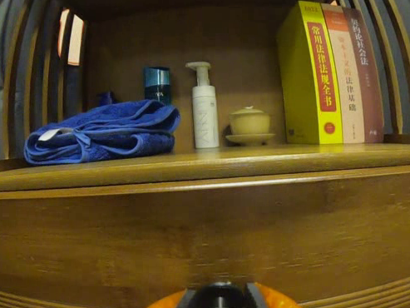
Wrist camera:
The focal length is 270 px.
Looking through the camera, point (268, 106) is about 52.9 centimetres away.
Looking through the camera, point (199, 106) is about 48.7 centimetres away.
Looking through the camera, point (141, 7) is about 54.5 centimetres away.
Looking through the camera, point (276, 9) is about 53.0 centimetres away.
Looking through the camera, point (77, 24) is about 52.9 centimetres away.
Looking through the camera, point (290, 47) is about 44.6 centimetres away.
